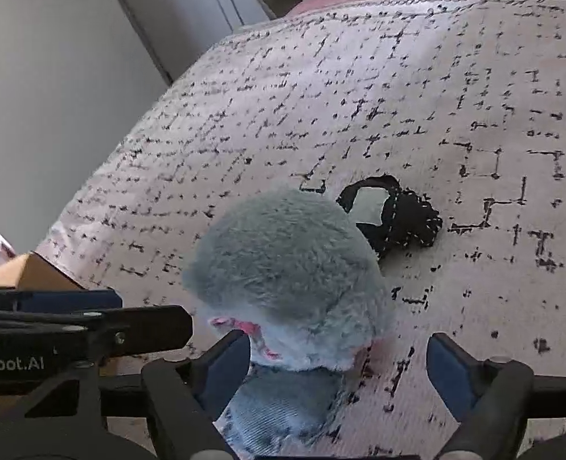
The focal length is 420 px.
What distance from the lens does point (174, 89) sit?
60.1 centimetres

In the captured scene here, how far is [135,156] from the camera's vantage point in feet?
1.666

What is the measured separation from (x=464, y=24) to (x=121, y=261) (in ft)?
1.390

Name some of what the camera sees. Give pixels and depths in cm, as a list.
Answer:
- denim scrap [280,407]: 18.7 cm

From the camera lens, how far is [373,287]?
0.177m

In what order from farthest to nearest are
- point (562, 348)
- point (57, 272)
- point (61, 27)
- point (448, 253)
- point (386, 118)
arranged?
point (61, 27)
point (386, 118)
point (57, 272)
point (448, 253)
point (562, 348)

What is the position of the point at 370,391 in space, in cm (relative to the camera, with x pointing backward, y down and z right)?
(-18.7, 7.6, 4.0)

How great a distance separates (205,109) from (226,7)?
98.6 centimetres

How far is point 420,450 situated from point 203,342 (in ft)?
0.500

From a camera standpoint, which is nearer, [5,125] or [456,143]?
[456,143]

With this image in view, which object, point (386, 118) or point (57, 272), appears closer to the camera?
point (57, 272)

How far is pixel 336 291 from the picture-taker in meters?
0.171

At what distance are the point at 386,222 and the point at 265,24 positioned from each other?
1.819 feet

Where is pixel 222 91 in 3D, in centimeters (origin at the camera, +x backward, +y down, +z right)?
(-51.7, -17.4, -7.9)

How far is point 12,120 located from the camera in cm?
118.4

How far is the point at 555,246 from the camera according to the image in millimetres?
188

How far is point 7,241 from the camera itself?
1.220m

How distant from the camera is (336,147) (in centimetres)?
33.6
